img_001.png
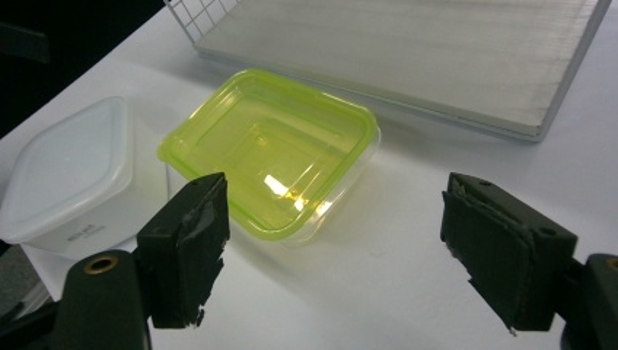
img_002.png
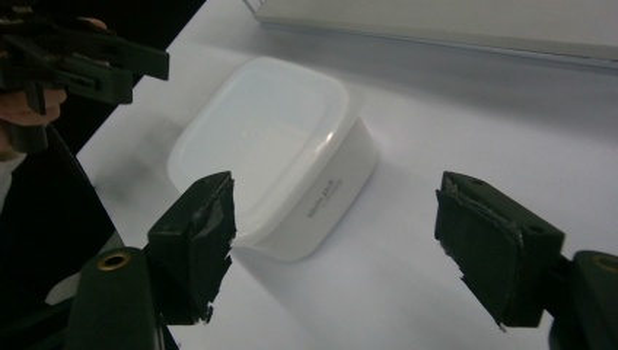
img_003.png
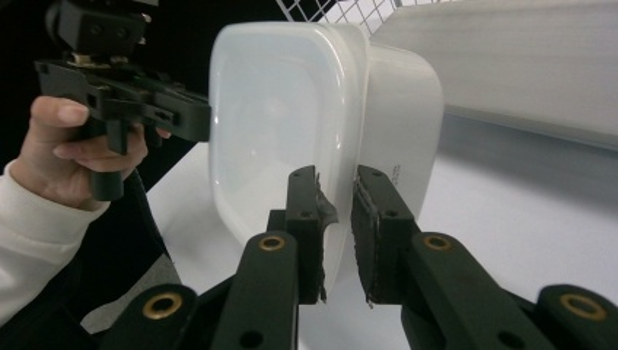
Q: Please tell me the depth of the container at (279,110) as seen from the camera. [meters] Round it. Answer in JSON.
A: {"result_m": 0.13}
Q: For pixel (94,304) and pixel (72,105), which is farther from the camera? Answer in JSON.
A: {"result": "pixel (94,304)"}
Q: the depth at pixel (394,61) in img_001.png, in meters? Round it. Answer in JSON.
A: {"result_m": 0.28}
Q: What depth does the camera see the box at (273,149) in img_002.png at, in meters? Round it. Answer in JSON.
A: {"result_m": 0.18}
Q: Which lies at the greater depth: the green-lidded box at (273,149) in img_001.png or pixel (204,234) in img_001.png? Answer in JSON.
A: {"result": "green-lidded box at (273,149) in img_001.png"}
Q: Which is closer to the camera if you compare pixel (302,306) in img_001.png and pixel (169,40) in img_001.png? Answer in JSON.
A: {"result": "pixel (302,306) in img_001.png"}
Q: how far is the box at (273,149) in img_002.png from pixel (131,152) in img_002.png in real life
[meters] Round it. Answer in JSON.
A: {"result_m": 0.30}
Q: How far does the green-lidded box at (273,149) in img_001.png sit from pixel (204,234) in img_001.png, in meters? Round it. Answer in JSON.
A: {"result_m": 0.21}
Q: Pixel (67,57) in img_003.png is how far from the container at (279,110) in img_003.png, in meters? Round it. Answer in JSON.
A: {"result_m": 0.18}
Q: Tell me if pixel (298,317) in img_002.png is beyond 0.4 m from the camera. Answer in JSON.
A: {"result": false}
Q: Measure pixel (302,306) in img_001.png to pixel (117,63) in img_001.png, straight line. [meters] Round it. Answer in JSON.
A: {"result_m": 0.47}
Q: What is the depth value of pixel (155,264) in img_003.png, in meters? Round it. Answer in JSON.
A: {"result_m": 1.39}
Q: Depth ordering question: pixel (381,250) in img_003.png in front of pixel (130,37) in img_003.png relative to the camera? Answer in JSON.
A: {"result": true}
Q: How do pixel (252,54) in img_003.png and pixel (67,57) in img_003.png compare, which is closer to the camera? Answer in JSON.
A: {"result": "pixel (252,54) in img_003.png"}
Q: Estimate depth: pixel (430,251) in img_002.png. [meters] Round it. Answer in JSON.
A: {"result_m": 0.18}
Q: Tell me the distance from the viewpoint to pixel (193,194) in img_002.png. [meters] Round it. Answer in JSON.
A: {"result_m": 0.08}
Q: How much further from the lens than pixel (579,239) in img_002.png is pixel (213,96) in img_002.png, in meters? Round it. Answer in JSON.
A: {"result_m": 0.09}
